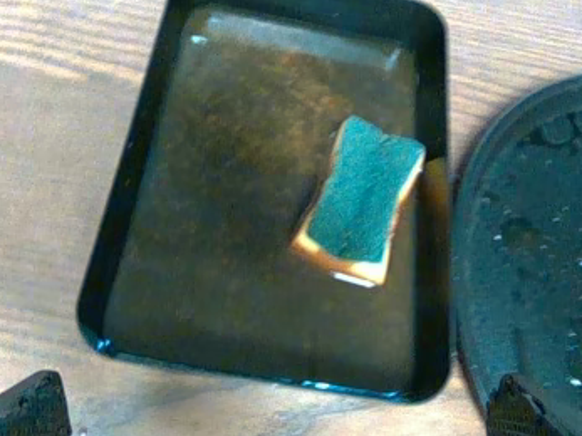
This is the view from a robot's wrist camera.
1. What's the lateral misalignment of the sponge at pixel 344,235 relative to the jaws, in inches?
Roughly 1.4 in right.
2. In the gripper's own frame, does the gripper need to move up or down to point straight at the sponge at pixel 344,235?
Move the gripper down.
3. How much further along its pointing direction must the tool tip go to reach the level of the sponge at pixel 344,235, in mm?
Close to 197 mm.
